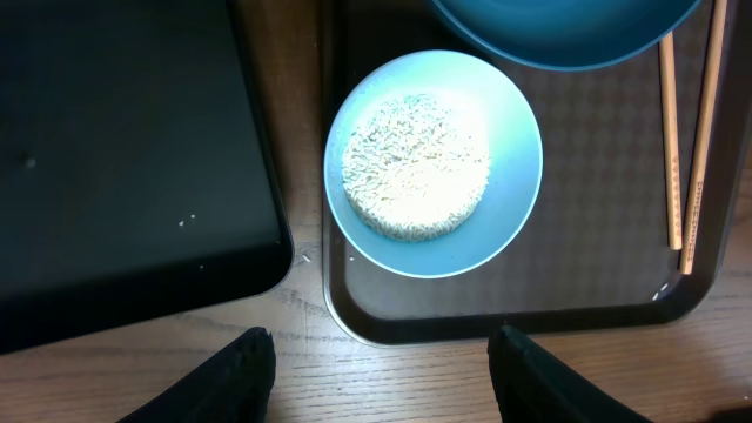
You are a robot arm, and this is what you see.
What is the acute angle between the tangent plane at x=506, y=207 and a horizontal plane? 74°
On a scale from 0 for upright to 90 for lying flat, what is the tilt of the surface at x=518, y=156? 15°
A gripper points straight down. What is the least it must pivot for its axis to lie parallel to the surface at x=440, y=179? 81°
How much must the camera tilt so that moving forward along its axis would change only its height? 14°
